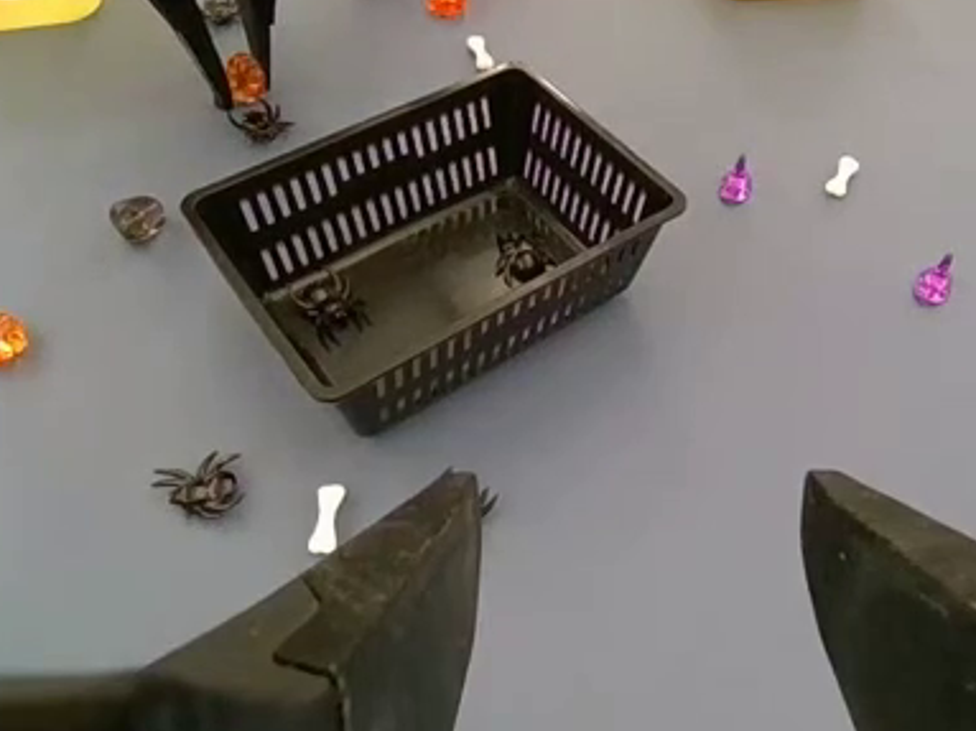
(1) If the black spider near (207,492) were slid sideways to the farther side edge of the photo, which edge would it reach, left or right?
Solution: Right.
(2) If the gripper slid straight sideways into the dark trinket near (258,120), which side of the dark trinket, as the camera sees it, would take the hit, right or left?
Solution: Right.
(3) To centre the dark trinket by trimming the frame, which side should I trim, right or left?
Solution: Right.
